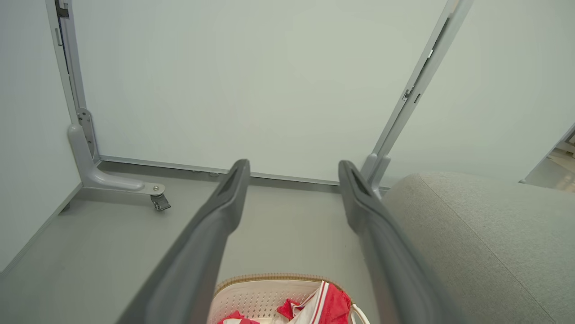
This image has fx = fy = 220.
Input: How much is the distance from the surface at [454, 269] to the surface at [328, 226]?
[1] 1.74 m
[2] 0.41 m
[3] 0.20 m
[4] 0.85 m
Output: [2] 0.41 m
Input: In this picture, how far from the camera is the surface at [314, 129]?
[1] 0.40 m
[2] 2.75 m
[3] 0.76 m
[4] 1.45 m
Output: [3] 0.76 m
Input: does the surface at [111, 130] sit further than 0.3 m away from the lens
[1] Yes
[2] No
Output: [1] Yes
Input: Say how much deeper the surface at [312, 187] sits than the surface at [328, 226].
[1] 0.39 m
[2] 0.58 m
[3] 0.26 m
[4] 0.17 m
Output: [4] 0.17 m
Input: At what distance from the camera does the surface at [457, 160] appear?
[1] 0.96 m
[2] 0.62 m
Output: [1] 0.96 m
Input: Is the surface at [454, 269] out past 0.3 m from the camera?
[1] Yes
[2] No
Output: [1] Yes
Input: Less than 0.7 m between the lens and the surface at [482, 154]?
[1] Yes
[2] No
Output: [2] No
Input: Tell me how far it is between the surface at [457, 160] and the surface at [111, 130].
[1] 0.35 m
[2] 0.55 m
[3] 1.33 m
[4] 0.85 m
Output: [3] 1.33 m
